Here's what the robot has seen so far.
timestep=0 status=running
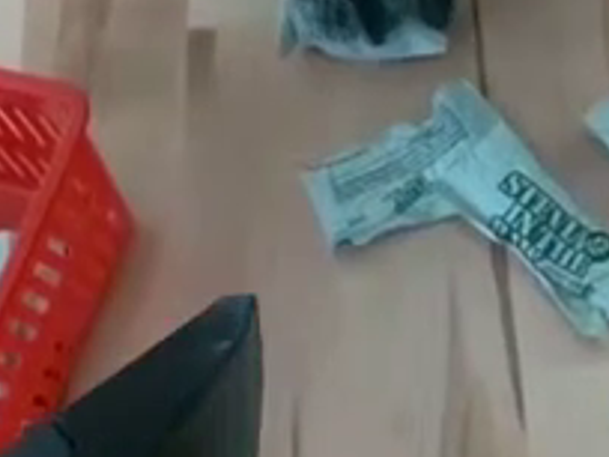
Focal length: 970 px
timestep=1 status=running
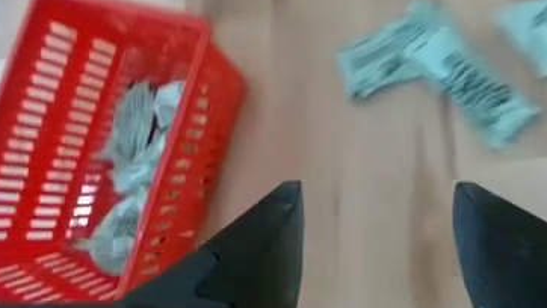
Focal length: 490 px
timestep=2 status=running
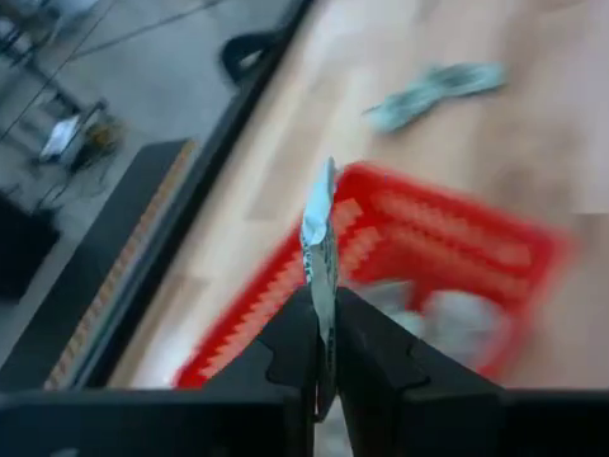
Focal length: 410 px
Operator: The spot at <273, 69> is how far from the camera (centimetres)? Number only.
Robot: 42.4
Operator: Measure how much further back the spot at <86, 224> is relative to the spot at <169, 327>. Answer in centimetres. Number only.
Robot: 185.1
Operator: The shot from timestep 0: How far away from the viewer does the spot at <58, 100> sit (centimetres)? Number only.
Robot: 22.4
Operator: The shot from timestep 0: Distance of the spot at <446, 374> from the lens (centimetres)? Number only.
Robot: 23.5
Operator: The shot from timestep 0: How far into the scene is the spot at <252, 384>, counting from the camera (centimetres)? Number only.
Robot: 9.7
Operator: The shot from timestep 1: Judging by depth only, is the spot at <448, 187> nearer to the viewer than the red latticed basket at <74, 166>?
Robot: Yes.
